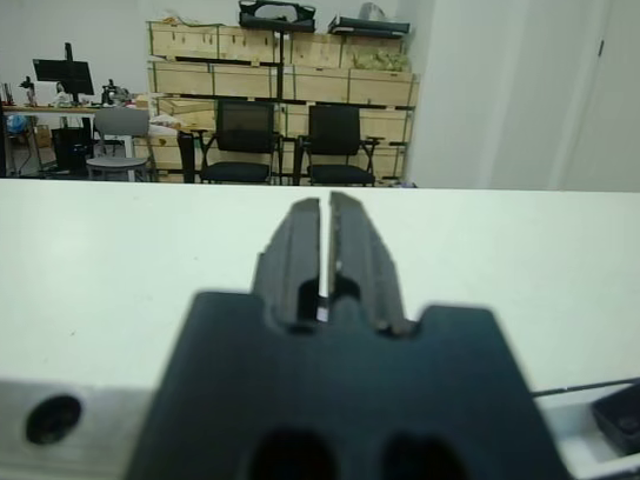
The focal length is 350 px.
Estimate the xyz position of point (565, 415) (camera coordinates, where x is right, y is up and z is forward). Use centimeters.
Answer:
(12.9, -9.3, 18.0)

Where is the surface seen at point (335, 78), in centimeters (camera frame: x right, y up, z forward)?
(11.8, 120.1, 255.4)

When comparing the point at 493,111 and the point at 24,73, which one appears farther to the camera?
the point at 24,73

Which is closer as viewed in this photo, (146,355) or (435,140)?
(146,355)

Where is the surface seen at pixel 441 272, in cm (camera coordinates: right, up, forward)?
(12.9, -3.4, 36.5)

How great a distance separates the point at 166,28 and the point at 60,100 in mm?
1135

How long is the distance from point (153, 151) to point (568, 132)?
10.246 feet

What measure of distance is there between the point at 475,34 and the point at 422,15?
1.297ft

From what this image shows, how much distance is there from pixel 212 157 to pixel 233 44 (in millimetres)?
818

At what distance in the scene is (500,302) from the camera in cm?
31.6

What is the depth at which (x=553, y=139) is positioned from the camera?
266.9 centimetres

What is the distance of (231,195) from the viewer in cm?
58.0

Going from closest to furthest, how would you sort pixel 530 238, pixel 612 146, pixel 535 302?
pixel 535 302 < pixel 530 238 < pixel 612 146

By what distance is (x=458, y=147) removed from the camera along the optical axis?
2.65 m

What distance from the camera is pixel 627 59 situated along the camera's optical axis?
2.23 meters

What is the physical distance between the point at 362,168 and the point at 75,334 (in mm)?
2603

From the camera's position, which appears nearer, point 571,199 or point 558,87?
point 571,199

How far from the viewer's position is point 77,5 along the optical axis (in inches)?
121.18

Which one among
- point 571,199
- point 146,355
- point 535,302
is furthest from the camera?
point 571,199

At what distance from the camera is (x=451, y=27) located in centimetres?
236.2

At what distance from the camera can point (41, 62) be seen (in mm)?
2827

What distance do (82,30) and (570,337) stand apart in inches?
166.89

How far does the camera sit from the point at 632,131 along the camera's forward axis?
2215 mm
